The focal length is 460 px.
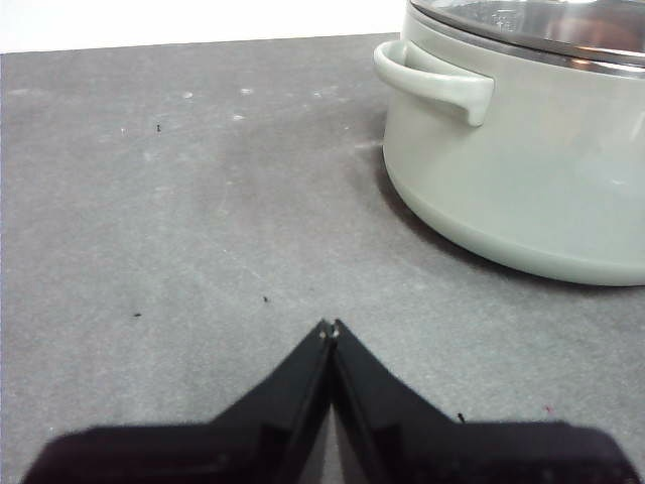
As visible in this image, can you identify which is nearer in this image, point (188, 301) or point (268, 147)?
point (188, 301)

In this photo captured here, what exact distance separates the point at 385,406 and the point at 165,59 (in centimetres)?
62.1

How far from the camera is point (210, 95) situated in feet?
1.675

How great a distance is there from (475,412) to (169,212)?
24.4 centimetres

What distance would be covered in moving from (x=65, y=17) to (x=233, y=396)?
629mm

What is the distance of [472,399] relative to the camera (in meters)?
0.224

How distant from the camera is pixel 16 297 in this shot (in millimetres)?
268

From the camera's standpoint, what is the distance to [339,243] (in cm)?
31.4

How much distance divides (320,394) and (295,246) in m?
0.208

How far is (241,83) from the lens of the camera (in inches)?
21.24

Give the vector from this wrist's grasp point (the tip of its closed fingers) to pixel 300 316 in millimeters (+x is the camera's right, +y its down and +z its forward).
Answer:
(-17, 15, 130)

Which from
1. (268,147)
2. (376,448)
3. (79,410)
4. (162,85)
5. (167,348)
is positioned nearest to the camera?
(376,448)

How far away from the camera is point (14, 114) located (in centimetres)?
46.4

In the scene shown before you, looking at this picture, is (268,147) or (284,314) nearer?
(284,314)

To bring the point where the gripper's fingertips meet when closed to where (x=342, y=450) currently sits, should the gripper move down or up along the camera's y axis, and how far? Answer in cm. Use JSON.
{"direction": "down", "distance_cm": 2.0}

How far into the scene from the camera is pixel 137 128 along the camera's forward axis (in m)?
0.441

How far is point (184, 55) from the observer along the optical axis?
2.011 ft

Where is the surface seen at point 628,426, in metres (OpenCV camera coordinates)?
(0.139, 0.086, 0.214)

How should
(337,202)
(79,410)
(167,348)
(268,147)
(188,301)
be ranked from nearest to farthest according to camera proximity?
(79,410), (167,348), (188,301), (337,202), (268,147)

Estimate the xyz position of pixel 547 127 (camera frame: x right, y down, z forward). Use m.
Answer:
(0.102, -0.054, 0.215)

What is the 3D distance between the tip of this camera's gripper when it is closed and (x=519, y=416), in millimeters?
135

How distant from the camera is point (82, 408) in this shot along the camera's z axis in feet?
0.706

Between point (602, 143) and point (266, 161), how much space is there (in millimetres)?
261

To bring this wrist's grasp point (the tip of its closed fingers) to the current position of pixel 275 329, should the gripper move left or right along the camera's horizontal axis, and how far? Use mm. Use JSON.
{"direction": "left", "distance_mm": 30}

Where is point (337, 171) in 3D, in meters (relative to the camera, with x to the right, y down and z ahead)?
(0.006, -0.060, 0.387)

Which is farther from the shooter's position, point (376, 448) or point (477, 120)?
point (477, 120)

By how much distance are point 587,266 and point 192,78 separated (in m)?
0.475
